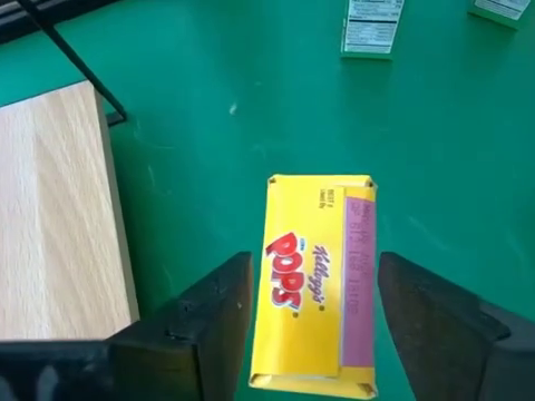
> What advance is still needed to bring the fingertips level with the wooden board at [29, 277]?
8.5 centimetres from the fingertips.
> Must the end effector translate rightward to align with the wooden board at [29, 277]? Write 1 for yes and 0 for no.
0
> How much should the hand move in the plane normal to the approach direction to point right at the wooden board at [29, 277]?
Go 16.0 centimetres to the left and 5.7 centimetres down.
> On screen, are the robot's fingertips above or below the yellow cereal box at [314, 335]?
In the image, the robot's fingertips are above the yellow cereal box at [314, 335].
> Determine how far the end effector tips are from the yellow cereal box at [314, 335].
Close to 2.2 centimetres.
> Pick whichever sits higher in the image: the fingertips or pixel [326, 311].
The fingertips are higher in the image.
